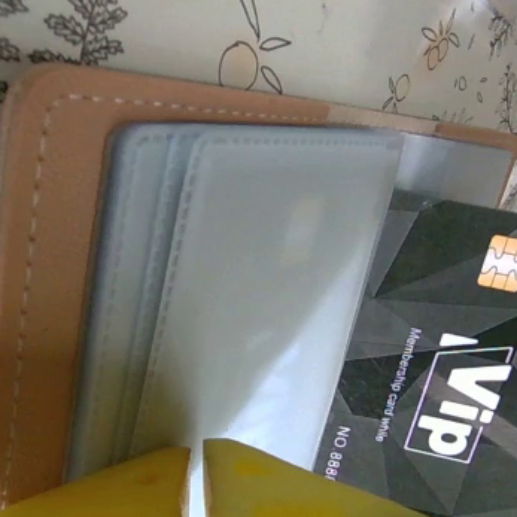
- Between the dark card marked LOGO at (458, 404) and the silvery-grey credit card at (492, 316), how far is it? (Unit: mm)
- about 21 mm
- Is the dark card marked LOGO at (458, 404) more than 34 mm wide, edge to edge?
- no
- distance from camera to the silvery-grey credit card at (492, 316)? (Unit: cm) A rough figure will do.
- about 12 cm
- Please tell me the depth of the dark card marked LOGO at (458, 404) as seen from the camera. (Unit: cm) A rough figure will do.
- about 13 cm
